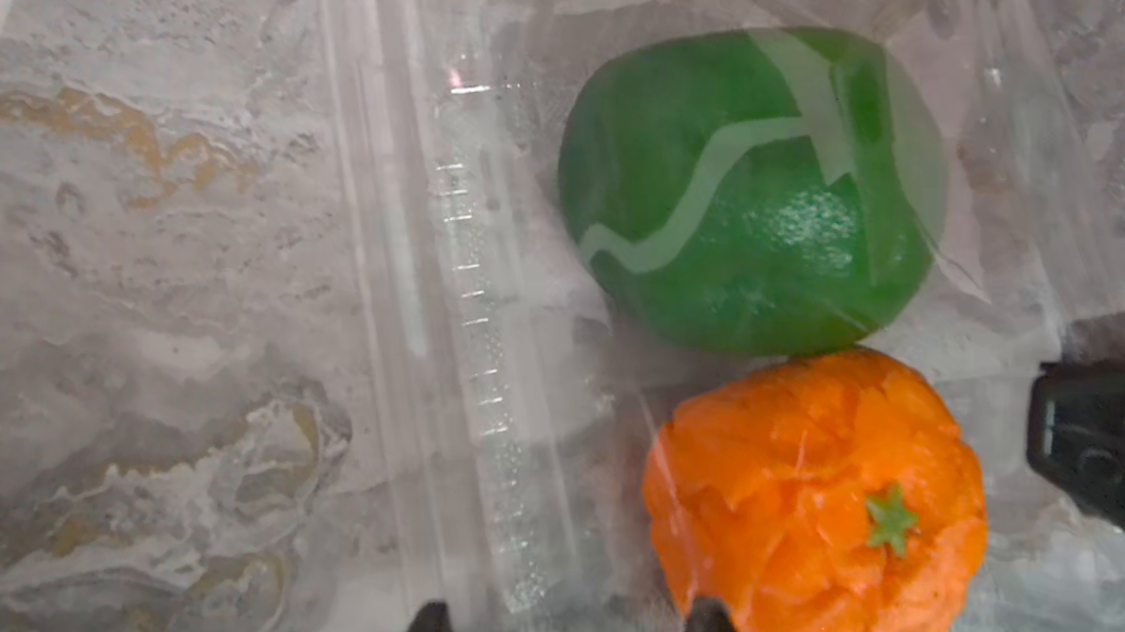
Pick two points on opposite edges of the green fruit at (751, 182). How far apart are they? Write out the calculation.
True span: about 5.6 cm
Edges: (751, 31), (751, 353)
Apparent span = 353 - 31 = 322 px
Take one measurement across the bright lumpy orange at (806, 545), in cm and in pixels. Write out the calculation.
True span: about 5.8 cm
Edges: (676, 600), (981, 473)
Apparent span = sqrt((981 - 676)^2 + (600 - 473)^2) = 330 px
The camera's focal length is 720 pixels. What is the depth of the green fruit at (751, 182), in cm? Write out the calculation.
Depth = focal length * true span / apparent span = 720 * 5.6 / 322 = 12.5 cm
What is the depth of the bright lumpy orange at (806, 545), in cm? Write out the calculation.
Depth = focal length * true span / apparent span = 720 * 5.8 / 330 = 12.7 cm
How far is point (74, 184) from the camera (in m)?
0.15
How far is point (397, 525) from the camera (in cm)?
15.0
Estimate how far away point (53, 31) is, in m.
0.16
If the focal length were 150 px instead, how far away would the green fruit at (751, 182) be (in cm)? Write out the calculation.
Depth = focal length * true span / apparent span = 150 * 5.6 / 322 = 2.6 cm
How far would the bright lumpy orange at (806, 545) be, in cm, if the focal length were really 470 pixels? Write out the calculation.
Depth = focal length * true span / apparent span = 470 * 5.8 / 330 = 8.3 cm
